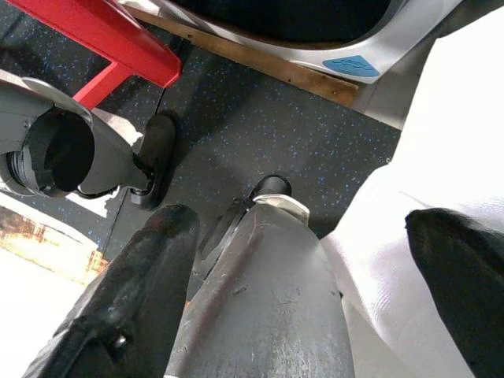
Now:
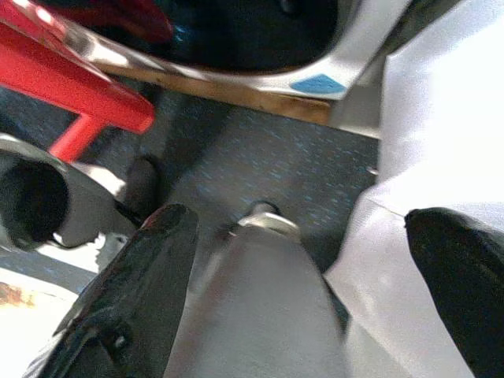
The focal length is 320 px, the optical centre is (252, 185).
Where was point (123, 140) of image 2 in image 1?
[146, 92]
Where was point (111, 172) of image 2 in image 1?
[131, 123]
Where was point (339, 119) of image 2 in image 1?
[365, 104]
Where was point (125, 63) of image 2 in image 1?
[158, 11]
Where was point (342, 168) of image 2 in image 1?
[360, 155]
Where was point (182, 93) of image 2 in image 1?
[211, 52]
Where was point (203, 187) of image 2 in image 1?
[219, 151]
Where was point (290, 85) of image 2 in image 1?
[323, 62]
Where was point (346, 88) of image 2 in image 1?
[379, 74]
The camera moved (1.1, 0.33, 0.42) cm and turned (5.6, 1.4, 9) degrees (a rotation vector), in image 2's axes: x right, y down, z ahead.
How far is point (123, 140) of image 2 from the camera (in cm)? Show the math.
In image 1: (146, 92)
Lens distortion: small
Corrected for the turn = (146, 92) rotated by (-5.6, -1.4, -9) degrees = (129, 142)
Parallax in x = 129 − 123 = 6 px, too small to triangulate
Depth ≈ 62.7 cm
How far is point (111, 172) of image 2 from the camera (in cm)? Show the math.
In image 1: (131, 123)
Lens distortion: small
Corrected for the turn = (131, 123) rotated by (-5.6, -1.4, -9) degrees = (118, 175)
Parallax in x = 118 − 111 = 7 px, too small to triangulate
Depth ≈ 62.9 cm
